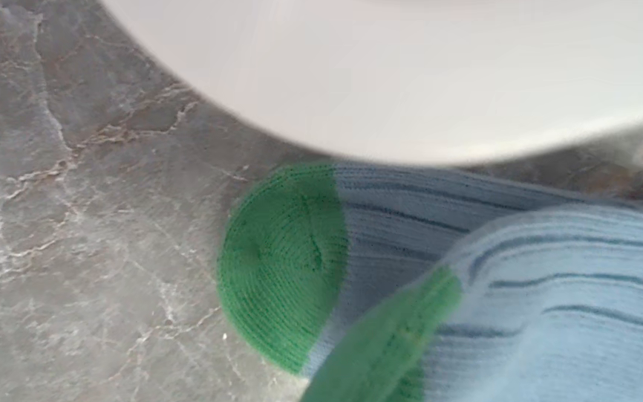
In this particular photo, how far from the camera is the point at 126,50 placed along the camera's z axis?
0.484 ft

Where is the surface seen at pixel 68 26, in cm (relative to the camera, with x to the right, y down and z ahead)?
(-7.8, -5.0, 14.6)

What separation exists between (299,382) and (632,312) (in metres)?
0.10

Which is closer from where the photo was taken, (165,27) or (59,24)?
(165,27)

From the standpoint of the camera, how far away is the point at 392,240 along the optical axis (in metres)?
0.15

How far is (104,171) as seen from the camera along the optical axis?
157mm

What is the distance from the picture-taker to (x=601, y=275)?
150 millimetres

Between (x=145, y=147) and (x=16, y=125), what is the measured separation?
4.3cm

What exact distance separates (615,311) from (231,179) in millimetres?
118

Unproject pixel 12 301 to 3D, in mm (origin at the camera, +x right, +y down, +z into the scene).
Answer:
(-108, 32, 168)

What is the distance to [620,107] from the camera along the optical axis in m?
0.04

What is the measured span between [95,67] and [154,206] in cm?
4.5

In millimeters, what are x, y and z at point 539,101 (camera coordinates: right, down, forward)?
(19, -8, 45)

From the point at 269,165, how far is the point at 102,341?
8.3cm

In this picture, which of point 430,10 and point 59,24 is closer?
point 430,10

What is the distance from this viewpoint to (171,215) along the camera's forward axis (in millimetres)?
159

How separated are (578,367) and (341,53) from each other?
146mm

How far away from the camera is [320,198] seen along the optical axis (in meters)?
0.15

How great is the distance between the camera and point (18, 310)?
16.9cm

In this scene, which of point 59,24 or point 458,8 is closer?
point 458,8

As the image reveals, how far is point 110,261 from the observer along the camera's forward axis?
0.537 feet
